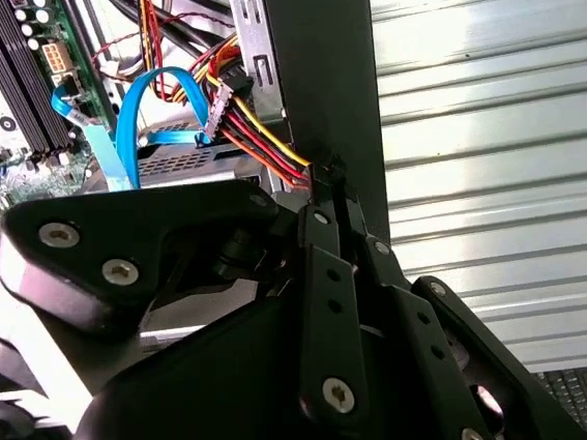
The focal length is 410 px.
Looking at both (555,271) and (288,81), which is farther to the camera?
(555,271)

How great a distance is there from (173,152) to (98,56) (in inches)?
4.79

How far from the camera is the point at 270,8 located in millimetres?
141

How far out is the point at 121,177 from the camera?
0.459ft

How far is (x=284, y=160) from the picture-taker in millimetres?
166

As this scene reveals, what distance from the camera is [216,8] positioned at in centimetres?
28.9

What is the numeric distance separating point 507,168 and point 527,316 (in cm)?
18.4

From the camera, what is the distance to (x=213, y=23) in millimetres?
293

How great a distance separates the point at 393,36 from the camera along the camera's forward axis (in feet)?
1.00

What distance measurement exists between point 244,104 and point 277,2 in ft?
0.12

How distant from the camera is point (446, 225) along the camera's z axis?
0.39m

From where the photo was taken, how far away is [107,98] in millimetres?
323

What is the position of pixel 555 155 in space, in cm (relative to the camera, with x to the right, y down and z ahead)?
(22.7, -5.6, 34.9)

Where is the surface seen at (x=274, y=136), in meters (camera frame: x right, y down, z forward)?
(-0.007, -0.033, 0.164)

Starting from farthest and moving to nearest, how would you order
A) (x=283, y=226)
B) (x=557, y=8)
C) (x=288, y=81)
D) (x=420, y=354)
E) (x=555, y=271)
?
(x=555, y=271) > (x=557, y=8) > (x=288, y=81) > (x=283, y=226) > (x=420, y=354)

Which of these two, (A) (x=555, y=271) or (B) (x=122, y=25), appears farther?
(A) (x=555, y=271)

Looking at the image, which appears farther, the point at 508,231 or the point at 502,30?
the point at 508,231

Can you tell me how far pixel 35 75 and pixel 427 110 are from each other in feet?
0.99

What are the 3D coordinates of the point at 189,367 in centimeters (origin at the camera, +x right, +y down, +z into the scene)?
(-1.7, 2.4, 6.6)

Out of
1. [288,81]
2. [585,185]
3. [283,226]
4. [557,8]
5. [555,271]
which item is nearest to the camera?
[283,226]

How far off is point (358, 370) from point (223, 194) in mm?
59

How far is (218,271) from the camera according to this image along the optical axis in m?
0.11

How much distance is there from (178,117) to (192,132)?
0.08 m
